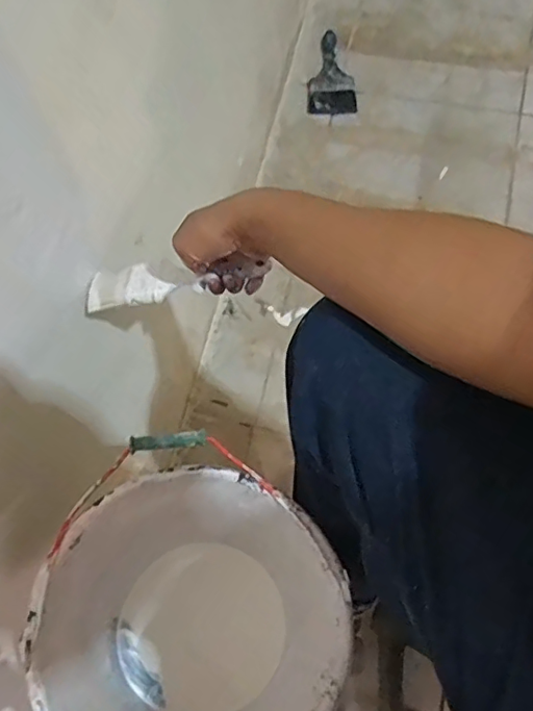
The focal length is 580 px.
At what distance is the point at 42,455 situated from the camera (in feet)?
2.065

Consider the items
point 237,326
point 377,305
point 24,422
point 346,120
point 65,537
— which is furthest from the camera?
point 346,120

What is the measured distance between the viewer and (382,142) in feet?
4.058

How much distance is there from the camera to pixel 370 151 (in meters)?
1.232

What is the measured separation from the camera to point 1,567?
0.589 m

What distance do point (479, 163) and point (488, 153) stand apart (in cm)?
3.2

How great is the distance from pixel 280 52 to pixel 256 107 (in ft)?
0.523

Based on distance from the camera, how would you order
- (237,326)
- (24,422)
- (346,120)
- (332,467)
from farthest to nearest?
(346,120)
(237,326)
(24,422)
(332,467)

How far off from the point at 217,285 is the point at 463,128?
88.9 cm

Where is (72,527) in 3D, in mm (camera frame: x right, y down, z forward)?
(-176, 156, 516)

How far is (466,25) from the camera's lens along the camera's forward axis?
1351 millimetres

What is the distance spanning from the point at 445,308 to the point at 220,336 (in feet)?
2.527

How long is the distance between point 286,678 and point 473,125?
1.123 metres

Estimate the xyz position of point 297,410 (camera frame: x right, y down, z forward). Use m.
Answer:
(0.025, 0.045, 0.465)

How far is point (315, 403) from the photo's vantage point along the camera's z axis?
437mm

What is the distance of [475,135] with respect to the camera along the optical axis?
1232 mm

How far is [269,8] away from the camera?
117.8 centimetres

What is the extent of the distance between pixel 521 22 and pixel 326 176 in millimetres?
554

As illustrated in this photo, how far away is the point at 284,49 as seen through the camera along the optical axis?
1.272 metres

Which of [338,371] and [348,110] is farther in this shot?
[348,110]

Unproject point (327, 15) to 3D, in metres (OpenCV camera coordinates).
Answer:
(0.136, -0.744, 1.363)

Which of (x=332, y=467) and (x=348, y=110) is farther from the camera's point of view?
(x=348, y=110)

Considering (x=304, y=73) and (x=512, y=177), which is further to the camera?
(x=304, y=73)
